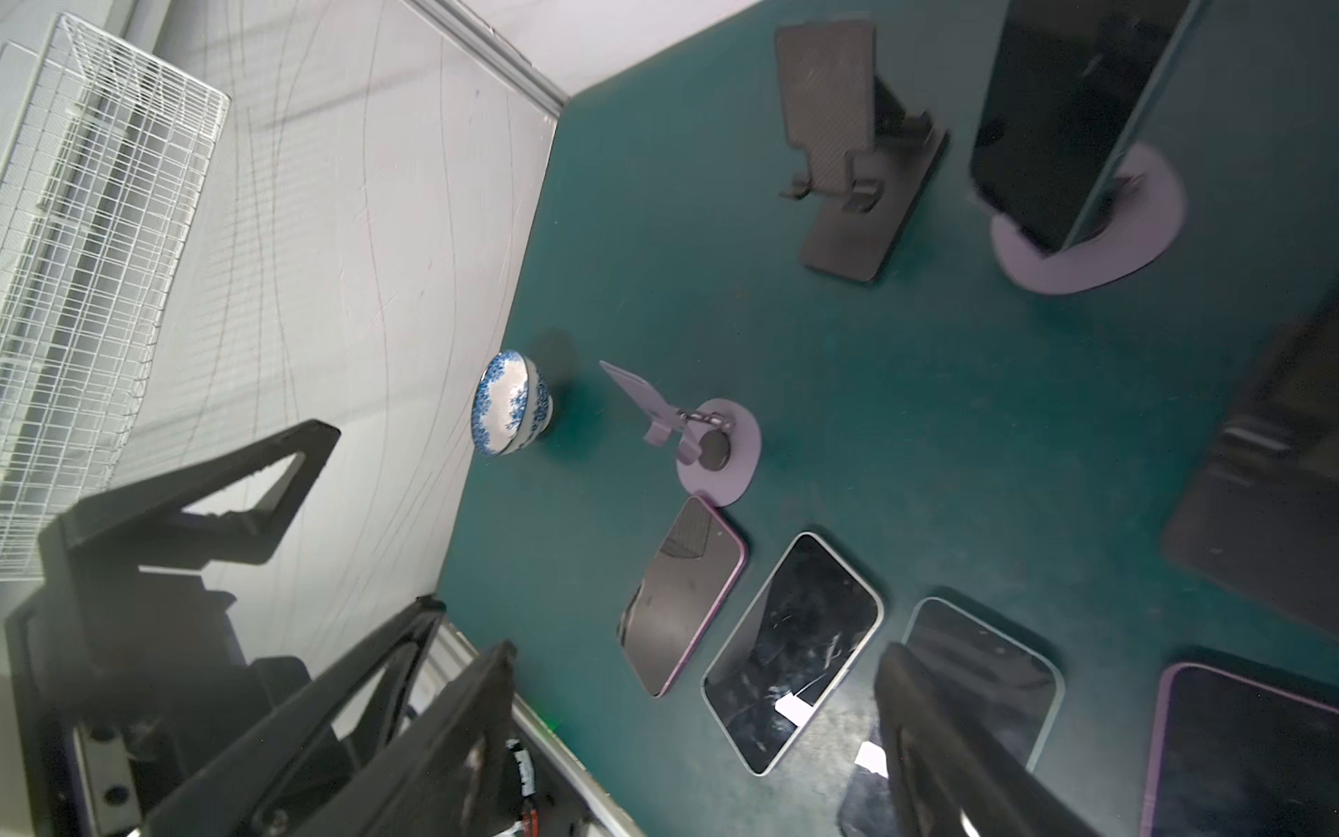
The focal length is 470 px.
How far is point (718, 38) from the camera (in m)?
0.52
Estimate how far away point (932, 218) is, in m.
0.33
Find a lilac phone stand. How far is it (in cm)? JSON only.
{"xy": [718, 431], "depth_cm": 39.7}
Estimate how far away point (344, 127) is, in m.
0.56
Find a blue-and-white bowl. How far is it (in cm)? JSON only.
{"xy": [504, 408], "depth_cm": 58.6}
